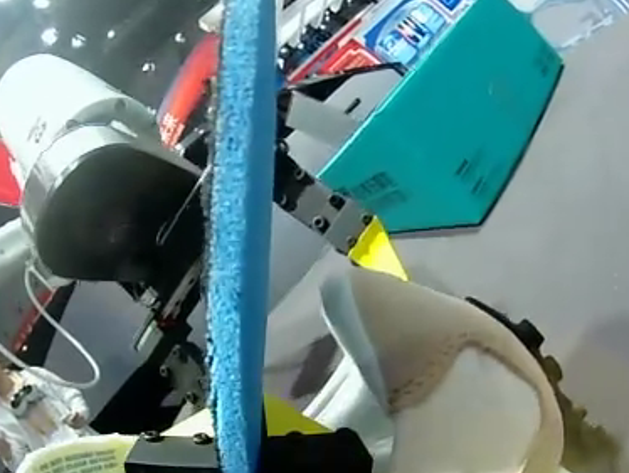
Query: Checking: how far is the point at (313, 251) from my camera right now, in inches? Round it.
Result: 106 in
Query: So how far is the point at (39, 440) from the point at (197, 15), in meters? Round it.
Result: 7.19 m
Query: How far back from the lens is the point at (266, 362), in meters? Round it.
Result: 0.56 m
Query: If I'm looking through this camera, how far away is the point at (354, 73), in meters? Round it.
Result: 2.73 m
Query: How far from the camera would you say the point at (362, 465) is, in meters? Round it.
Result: 0.07 m
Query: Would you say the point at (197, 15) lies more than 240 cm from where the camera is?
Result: yes
